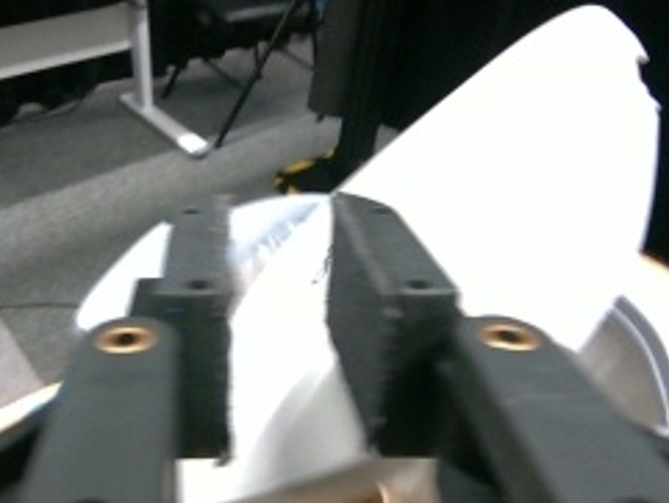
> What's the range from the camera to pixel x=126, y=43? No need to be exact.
approx. 200 cm
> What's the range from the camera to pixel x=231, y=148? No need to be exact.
approx. 206 cm
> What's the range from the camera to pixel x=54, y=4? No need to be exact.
approx. 190 cm
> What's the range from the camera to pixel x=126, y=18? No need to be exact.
approx. 197 cm
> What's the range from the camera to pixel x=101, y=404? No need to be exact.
approx. 6 cm
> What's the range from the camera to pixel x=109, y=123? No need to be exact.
approx. 211 cm
